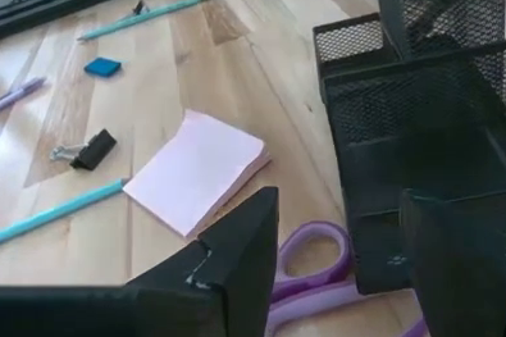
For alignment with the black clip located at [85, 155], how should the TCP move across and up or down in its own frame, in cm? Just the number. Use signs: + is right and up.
(-17.7, -7.2)

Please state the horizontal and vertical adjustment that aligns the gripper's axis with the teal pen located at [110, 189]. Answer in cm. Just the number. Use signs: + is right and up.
(-14.5, -8.3)

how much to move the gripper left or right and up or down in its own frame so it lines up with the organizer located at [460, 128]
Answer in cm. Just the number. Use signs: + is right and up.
(8.5, -2.9)

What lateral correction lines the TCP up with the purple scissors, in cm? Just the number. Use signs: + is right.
-0.8

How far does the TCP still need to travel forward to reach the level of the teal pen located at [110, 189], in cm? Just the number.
16.2

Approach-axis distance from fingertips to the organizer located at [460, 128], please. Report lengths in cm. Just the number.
13.8

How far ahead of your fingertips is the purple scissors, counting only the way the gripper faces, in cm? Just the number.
5.7

